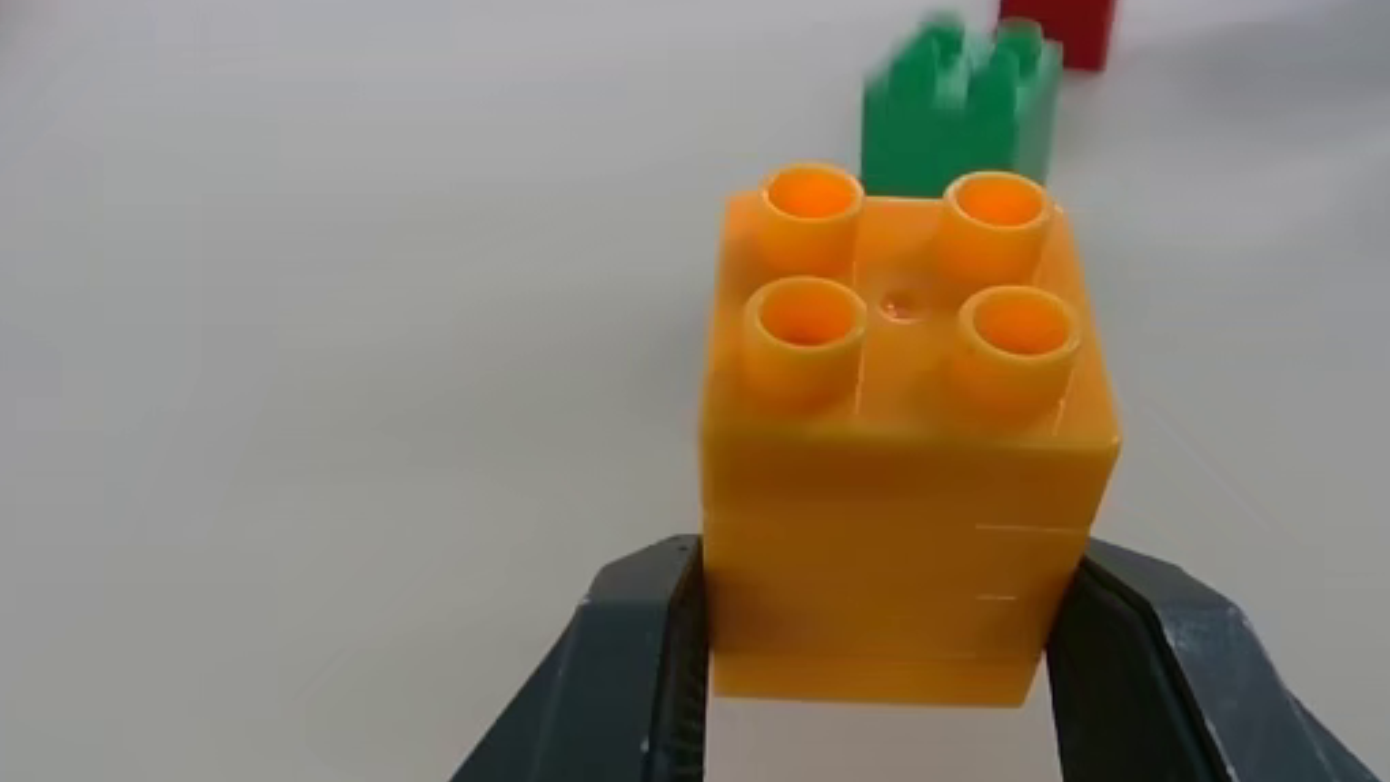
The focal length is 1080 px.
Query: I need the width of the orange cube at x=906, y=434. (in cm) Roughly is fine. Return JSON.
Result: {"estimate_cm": 3}
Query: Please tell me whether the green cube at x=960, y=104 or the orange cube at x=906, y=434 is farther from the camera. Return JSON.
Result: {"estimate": "green cube"}
